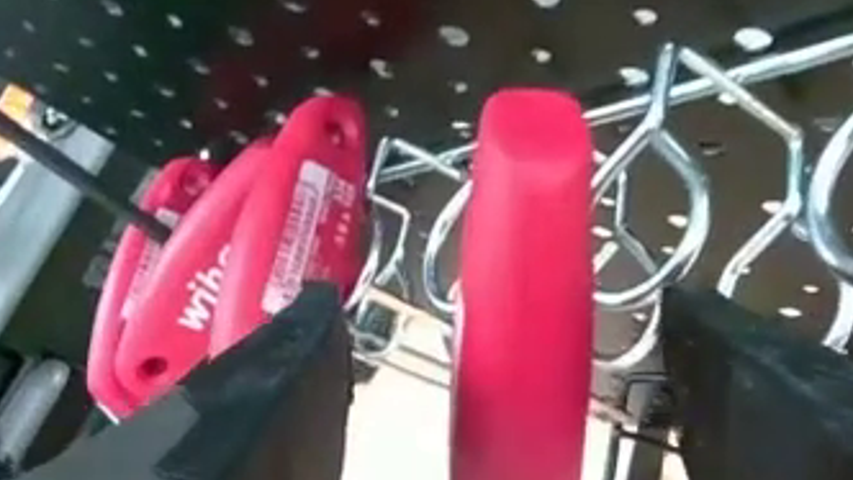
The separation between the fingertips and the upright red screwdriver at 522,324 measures 17 millimeters.
